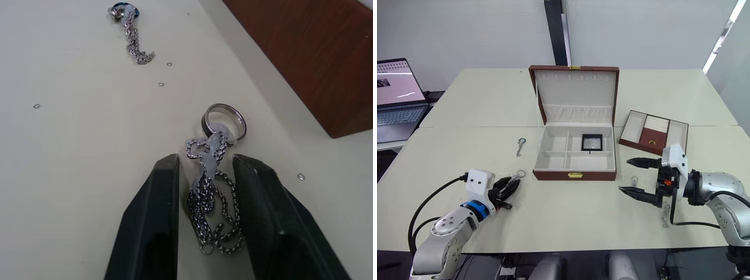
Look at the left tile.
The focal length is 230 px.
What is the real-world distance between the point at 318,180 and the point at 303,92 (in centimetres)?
5.2

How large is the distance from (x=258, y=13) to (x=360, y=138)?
10.0 cm

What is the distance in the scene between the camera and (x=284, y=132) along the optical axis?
120 mm

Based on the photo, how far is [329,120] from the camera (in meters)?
0.115

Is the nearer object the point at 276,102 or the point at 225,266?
the point at 225,266

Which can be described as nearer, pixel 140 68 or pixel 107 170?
pixel 107 170

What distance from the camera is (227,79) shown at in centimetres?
14.4

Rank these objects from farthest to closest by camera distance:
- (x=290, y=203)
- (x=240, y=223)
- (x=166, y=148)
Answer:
1. (x=166, y=148)
2. (x=240, y=223)
3. (x=290, y=203)

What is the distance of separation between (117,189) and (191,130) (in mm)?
46

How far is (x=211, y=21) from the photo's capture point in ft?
0.597

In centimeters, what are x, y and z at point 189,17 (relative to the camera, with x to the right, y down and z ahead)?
(0.3, -9.9, 18.5)

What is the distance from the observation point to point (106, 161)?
0.107 metres

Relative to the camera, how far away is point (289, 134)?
11.9 centimetres

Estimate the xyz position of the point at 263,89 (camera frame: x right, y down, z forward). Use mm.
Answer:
(47, -30, 138)

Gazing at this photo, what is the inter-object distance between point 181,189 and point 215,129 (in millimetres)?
31

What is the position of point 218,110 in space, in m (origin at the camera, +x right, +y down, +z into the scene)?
(0.017, -0.016, 0.122)

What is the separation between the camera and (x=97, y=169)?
0.340 feet

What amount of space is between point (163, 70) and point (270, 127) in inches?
2.91

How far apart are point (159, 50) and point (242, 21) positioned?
7.0 centimetres

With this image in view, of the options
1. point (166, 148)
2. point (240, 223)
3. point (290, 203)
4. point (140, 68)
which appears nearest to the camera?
point (290, 203)

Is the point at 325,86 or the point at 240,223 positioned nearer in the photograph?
the point at 240,223

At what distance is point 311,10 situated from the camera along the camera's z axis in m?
0.108

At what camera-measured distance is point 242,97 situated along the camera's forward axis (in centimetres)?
13.5
